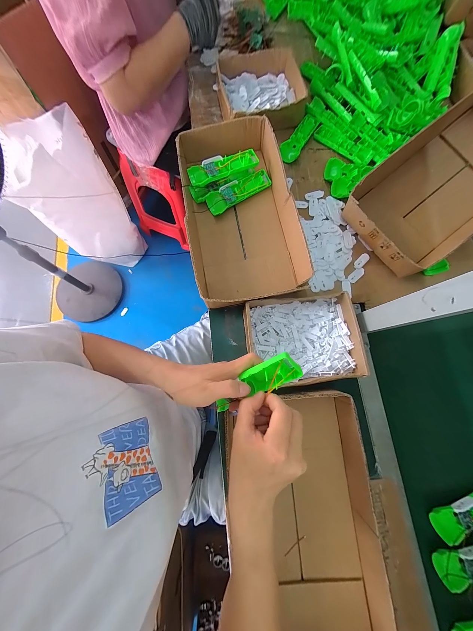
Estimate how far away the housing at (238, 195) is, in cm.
51.1
